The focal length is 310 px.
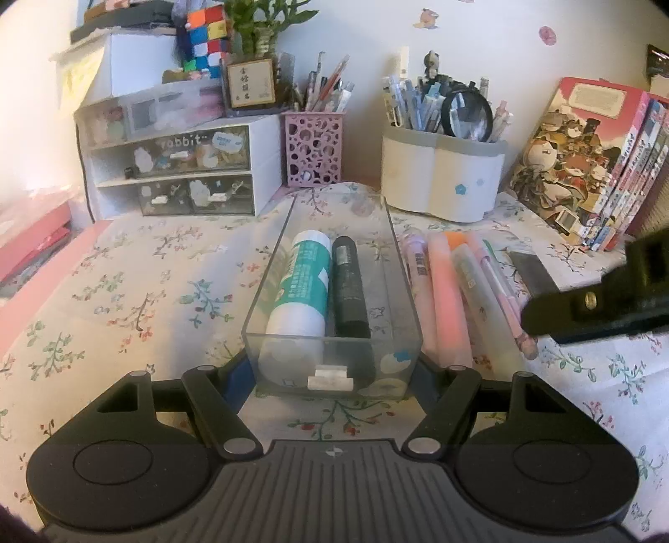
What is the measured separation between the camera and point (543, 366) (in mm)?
152

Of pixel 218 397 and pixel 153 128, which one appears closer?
pixel 218 397

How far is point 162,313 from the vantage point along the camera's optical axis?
0.181 metres

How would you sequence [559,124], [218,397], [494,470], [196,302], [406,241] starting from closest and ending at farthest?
[494,470] < [218,397] < [196,302] < [406,241] < [559,124]

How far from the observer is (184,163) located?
0.895 feet

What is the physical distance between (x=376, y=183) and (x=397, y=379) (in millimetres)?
318

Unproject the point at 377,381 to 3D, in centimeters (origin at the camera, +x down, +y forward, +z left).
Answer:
(4.4, 12.9, -1.9)

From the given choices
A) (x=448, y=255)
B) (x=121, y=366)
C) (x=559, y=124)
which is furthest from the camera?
(x=559, y=124)

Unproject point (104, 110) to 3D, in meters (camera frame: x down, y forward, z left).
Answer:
(-0.175, 0.218, 0.235)

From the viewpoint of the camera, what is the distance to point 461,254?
0.211 meters

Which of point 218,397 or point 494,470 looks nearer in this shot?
point 494,470

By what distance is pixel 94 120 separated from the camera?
22.7 centimetres

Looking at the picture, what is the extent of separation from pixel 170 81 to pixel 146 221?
0.157 metres

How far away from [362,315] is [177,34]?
383 millimetres

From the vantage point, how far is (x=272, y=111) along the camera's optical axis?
0.319 metres

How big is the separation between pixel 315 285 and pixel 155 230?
21.6cm

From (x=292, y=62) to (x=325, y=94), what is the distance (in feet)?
0.258

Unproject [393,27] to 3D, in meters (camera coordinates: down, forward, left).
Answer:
(-0.329, 0.299, -0.077)

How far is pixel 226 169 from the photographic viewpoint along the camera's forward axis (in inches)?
10.87

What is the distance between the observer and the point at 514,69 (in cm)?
30.5

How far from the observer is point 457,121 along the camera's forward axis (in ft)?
0.850

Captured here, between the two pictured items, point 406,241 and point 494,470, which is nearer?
point 494,470

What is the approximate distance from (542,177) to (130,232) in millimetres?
500
